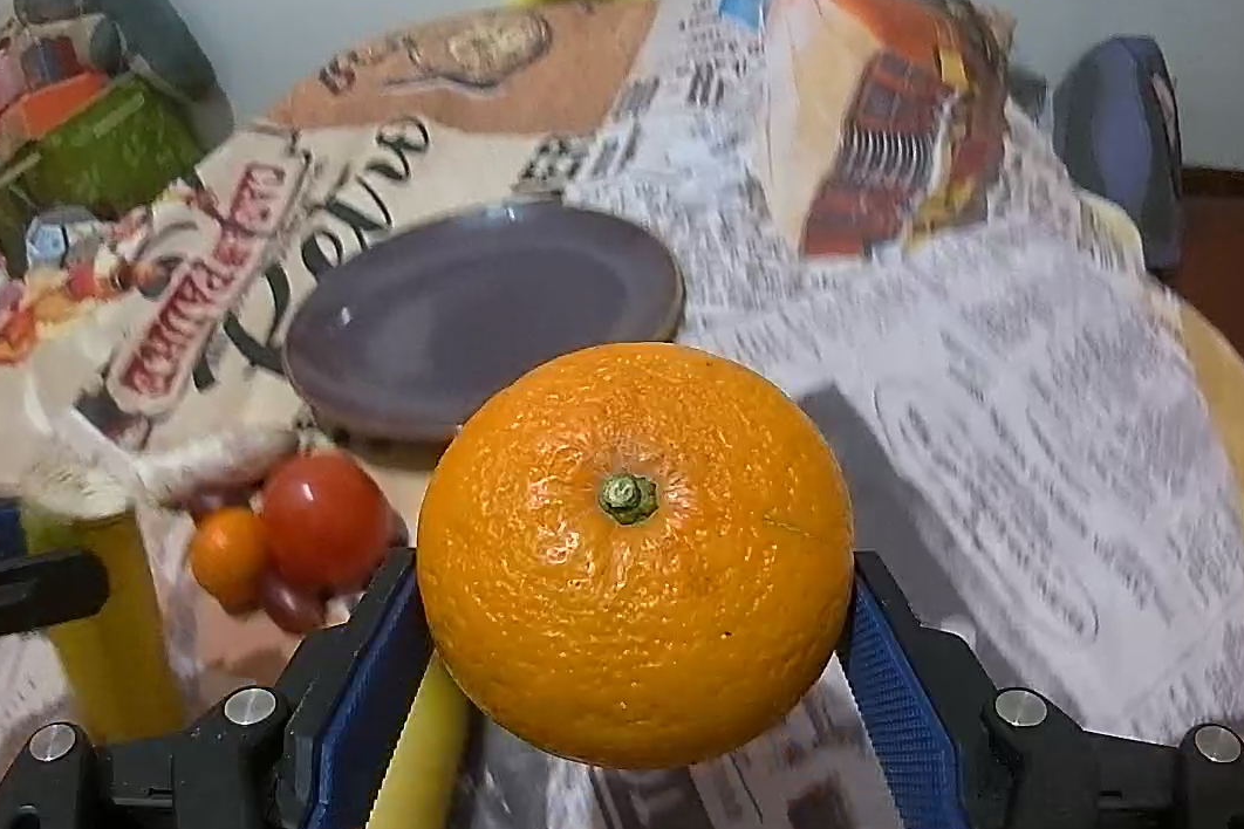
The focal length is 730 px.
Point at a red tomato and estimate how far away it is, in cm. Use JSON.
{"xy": [328, 516], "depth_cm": 23.3}
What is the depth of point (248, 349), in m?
0.370
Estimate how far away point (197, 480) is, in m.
0.276
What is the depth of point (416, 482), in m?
0.284
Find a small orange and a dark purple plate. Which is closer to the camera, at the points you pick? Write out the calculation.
Small orange: at (634, 538), depth ≈ 8.7 cm
Dark purple plate: at (458, 305), depth ≈ 36.4 cm
Compare the depths: 8.7 < 36.4
Closer to the camera: small orange
